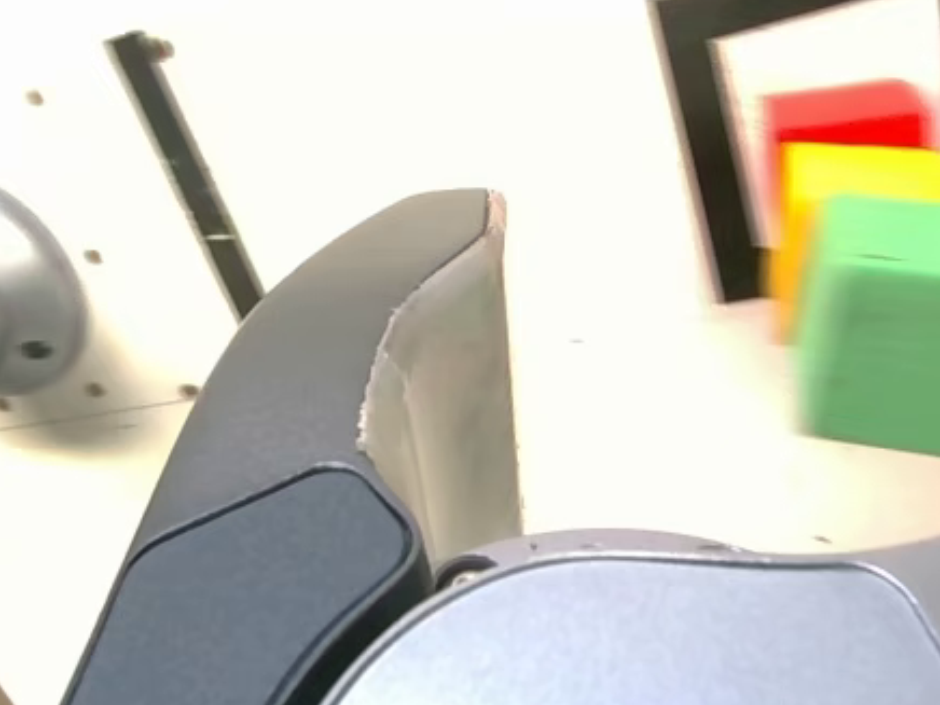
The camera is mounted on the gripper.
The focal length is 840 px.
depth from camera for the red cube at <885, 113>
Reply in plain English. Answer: Maybe 8.6 inches.
